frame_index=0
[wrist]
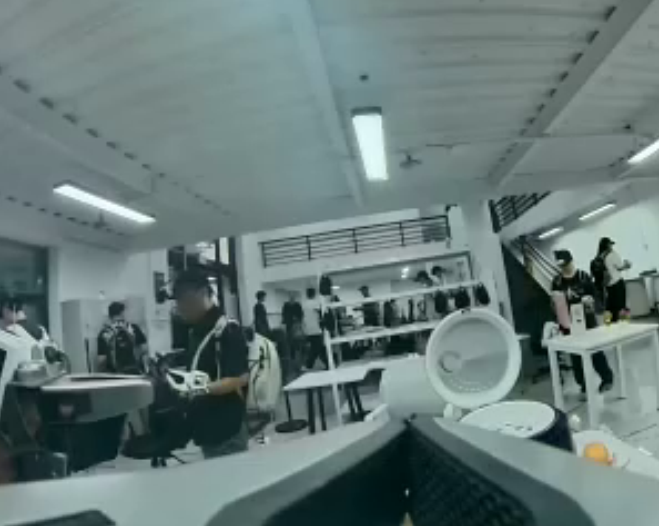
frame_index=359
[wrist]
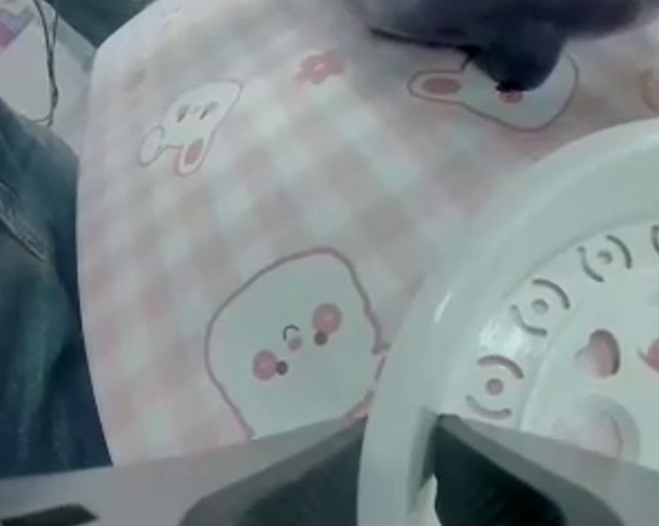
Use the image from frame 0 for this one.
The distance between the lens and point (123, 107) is 2.24 m.
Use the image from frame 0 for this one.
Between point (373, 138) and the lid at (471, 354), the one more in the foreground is the lid at (471, 354).
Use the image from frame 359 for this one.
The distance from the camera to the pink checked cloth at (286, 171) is 0.18 m.
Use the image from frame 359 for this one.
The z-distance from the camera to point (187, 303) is 0.18 m.
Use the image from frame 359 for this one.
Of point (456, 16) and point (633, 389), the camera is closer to point (633, 389).
